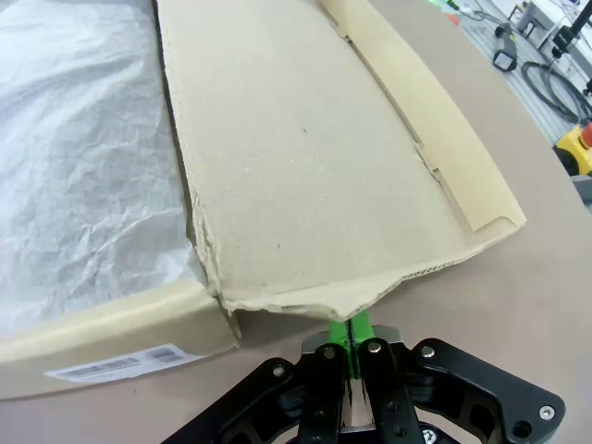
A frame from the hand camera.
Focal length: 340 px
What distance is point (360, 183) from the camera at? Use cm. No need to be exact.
Roughly 15 centimeters.
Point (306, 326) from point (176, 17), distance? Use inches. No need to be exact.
Around 7 inches, point to point.
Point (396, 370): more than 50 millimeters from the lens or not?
yes
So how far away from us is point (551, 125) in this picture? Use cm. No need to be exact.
That's 52 centimeters.
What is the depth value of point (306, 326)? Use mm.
Estimated at 194 millimeters.
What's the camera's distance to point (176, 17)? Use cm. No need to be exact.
Point (176, 17) sits about 13 centimeters away.
